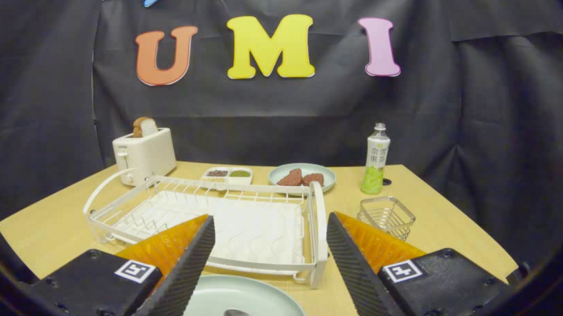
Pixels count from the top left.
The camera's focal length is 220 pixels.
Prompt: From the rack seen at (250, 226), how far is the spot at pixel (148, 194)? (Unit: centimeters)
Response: 31.1 cm

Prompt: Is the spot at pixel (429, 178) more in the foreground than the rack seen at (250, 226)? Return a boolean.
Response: false

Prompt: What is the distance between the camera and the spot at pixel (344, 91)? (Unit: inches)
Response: 32.0 in

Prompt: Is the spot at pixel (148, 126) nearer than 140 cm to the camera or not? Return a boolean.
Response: true

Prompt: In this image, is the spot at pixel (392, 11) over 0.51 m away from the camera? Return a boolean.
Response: true

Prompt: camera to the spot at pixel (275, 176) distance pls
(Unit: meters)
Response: 0.692 m

